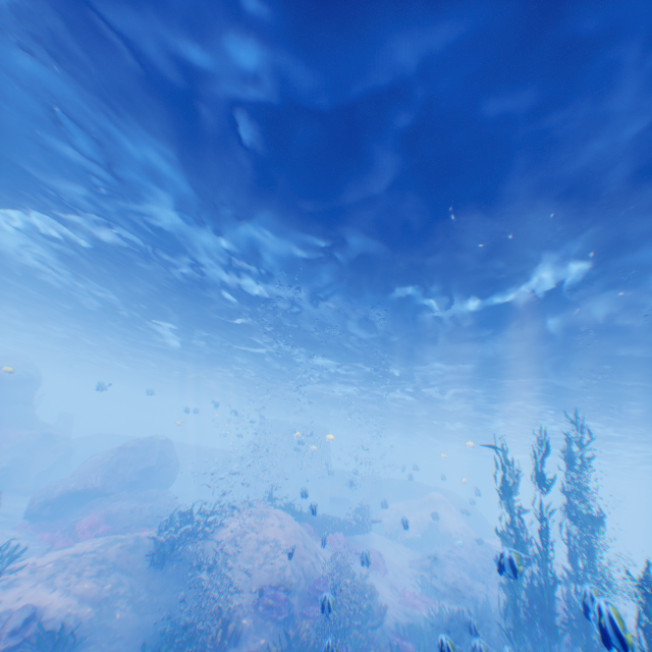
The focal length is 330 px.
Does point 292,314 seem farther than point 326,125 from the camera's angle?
Yes

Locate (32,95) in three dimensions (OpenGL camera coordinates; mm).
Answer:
(-7198, 5651, -7984)

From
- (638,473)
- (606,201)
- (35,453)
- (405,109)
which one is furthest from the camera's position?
(638,473)

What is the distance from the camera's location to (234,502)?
687 inches

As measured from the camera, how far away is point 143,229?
12.3 metres

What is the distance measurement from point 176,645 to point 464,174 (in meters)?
14.5

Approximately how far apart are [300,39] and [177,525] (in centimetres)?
1649

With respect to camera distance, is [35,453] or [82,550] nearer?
[82,550]

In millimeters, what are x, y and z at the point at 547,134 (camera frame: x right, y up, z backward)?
(4535, 3909, -6672)

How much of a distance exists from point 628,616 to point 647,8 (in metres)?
36.8

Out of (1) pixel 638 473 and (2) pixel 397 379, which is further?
(1) pixel 638 473

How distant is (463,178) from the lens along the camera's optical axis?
26.0 feet

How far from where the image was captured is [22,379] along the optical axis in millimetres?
28688

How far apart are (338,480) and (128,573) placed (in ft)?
97.1

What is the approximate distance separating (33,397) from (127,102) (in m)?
34.8

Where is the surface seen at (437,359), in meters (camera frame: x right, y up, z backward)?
(6.45, -1.92, -18.86)

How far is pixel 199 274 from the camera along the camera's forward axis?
581 inches

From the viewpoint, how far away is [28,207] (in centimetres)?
1238

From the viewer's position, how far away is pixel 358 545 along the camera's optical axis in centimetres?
2002

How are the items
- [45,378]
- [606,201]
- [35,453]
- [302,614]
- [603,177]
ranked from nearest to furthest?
[603,177] → [606,201] → [302,614] → [35,453] → [45,378]

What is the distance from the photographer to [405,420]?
124 feet

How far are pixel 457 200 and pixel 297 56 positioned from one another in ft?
16.3

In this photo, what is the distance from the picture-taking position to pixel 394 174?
8.17 m
